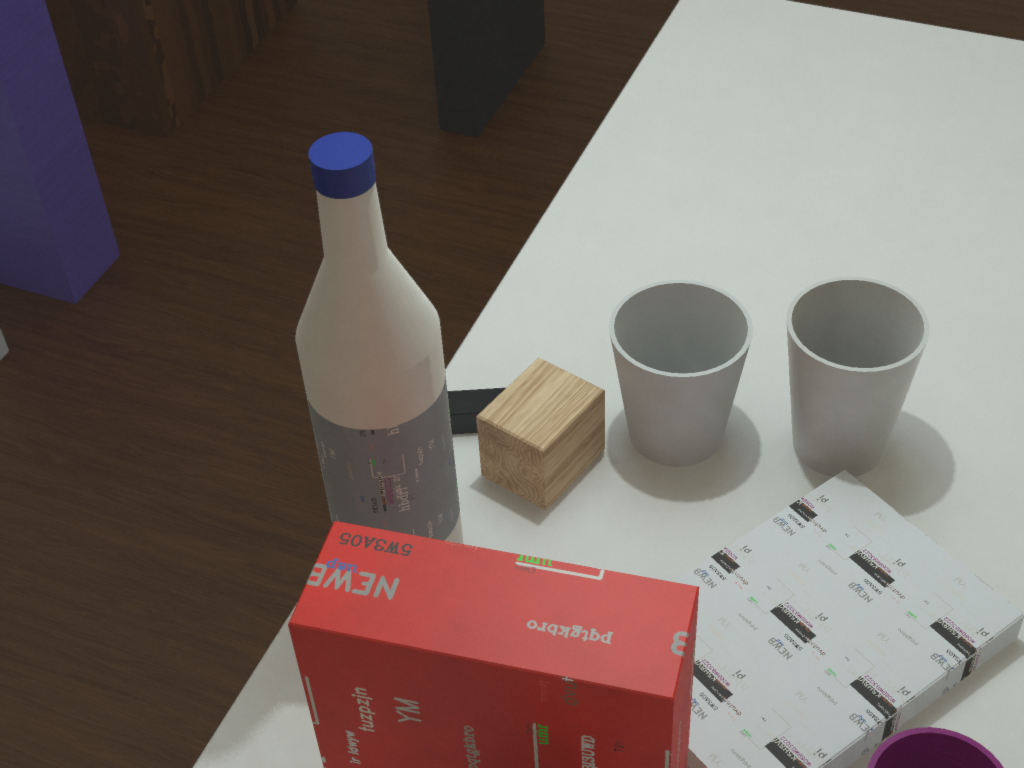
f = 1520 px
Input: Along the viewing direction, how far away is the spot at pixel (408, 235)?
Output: 244.5cm
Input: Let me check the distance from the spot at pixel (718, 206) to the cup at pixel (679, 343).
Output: 21.0cm
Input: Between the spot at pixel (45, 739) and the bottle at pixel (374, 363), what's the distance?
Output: 122.6cm
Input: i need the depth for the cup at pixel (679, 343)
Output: 97.8cm
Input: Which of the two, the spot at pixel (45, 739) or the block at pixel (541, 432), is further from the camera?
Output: the spot at pixel (45, 739)
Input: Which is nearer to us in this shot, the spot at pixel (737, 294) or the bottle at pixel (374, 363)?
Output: the bottle at pixel (374, 363)
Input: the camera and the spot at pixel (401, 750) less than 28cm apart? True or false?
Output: false
